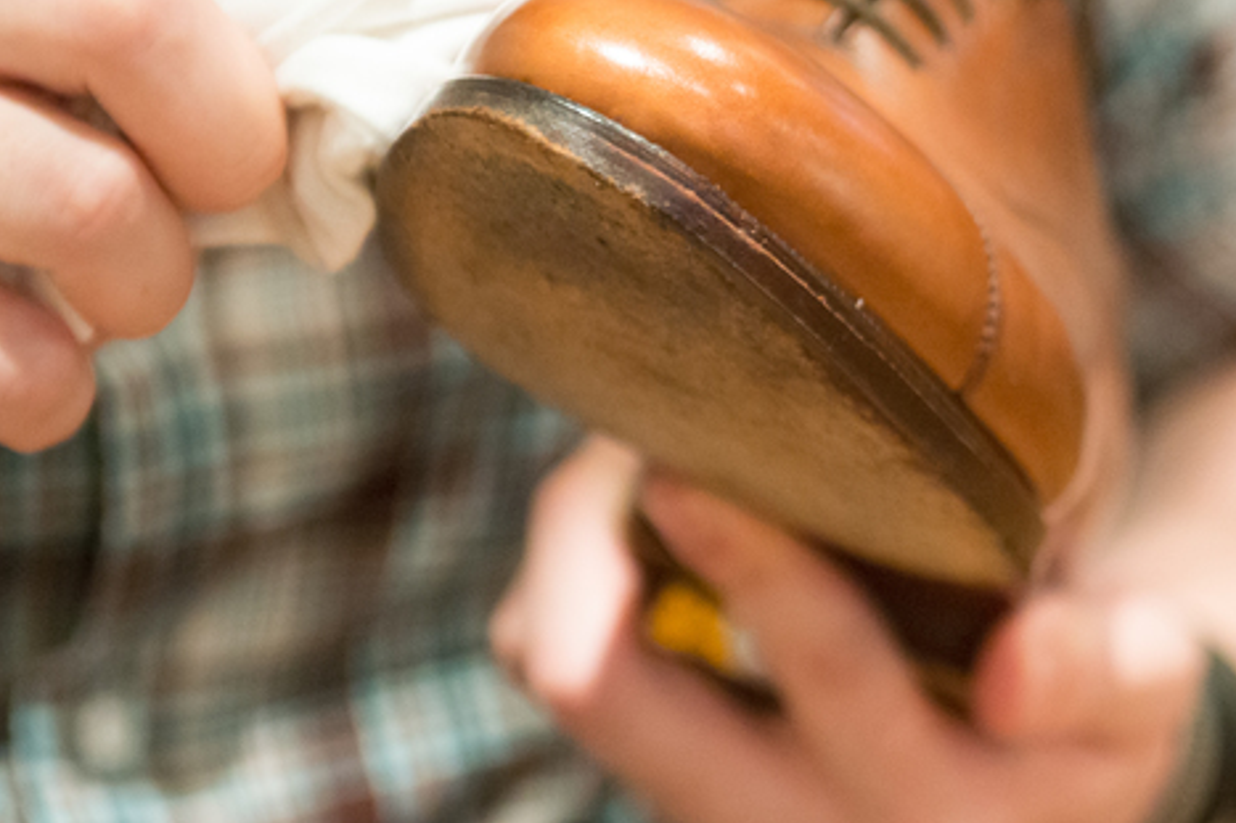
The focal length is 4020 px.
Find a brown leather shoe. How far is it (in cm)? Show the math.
Location: (800, 239)
Edges: (438, 99), (1123, 366)
Size in the image = √((1123 − 438)² + (366 − 99)²) = 735 px
Real size ≈ 12.3 cm
Distance = focal length × real size ÷ size in the image = 4020 × 12.3 ÷ 735 = 67.3 cm
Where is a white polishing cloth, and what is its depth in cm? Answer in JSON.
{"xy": [393, 41], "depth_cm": 67.6}
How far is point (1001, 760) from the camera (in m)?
0.824
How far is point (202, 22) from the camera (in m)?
0.658
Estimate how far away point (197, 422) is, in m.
0.810
